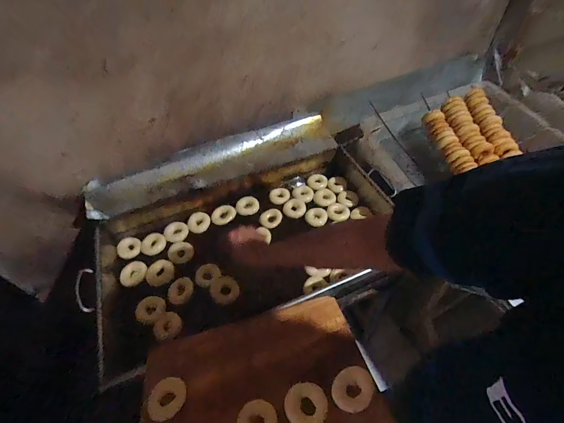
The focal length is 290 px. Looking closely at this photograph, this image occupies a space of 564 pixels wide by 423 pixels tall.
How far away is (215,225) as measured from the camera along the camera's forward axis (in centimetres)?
100.5

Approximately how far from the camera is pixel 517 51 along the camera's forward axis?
1.295 meters

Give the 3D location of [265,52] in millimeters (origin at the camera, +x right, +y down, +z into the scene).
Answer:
(-56, -527, 974)

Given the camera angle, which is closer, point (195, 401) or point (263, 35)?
point (195, 401)

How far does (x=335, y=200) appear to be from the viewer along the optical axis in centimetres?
103.9

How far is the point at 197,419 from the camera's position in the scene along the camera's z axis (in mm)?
519

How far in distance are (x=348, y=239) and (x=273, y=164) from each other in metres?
0.609

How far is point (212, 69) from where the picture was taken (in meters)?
0.862

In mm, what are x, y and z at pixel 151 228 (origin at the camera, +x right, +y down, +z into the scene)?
(-434, 55, 976)

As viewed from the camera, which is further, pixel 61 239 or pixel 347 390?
pixel 61 239

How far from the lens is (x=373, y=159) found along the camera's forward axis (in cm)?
109.7

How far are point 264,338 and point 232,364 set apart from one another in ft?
0.264

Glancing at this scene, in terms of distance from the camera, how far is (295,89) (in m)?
1.099

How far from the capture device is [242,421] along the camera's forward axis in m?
0.509

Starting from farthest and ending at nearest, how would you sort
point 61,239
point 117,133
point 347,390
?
point 61,239 → point 117,133 → point 347,390

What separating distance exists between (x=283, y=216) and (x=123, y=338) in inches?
22.61

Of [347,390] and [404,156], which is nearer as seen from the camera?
[347,390]

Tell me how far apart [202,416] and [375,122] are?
1052 mm

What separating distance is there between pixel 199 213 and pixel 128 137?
0.310 metres

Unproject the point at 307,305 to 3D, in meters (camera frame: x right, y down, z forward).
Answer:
(0.058, 0.215, 0.668)

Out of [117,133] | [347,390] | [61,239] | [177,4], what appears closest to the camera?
[347,390]

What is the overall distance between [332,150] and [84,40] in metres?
0.776

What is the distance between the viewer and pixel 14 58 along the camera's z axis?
0.652 meters
